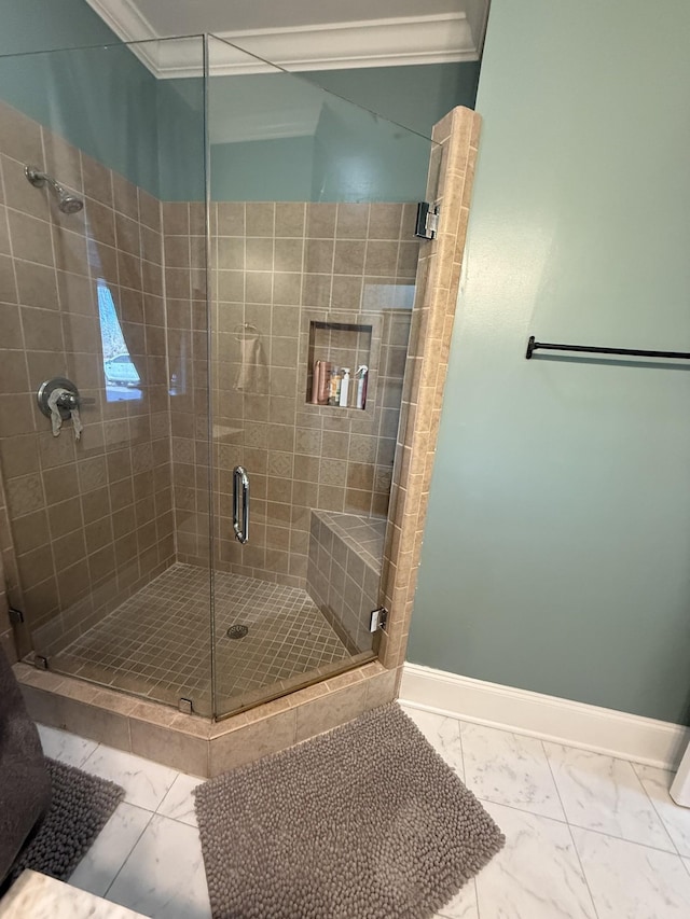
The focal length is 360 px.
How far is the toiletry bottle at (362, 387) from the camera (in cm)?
180.6
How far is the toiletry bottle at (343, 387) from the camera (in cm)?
183.6
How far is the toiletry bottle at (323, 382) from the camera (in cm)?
184.7
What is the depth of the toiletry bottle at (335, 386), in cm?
184.6
